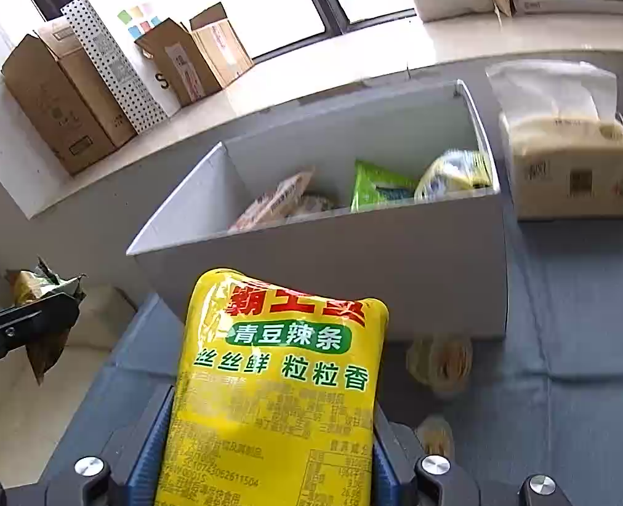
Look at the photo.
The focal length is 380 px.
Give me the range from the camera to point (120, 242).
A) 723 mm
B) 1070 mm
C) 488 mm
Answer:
A
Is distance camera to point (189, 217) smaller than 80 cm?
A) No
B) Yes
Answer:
B
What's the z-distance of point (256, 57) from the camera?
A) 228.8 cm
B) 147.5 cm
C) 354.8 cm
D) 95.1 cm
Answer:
D
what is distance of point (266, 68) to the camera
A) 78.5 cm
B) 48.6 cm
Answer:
A
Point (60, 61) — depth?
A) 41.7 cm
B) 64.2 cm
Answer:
B
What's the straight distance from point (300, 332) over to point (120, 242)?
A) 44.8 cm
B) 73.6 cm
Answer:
B
